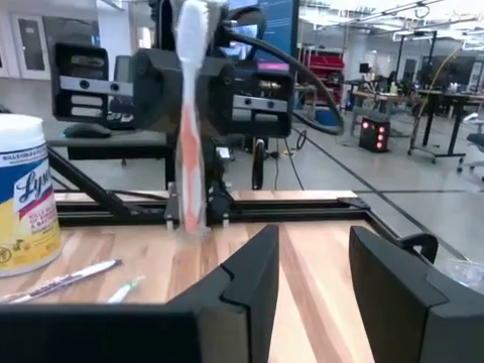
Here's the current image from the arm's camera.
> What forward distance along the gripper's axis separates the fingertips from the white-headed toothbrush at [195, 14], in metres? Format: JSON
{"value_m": 0.072}
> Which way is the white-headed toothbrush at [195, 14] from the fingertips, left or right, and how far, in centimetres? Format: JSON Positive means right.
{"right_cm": -5.2}
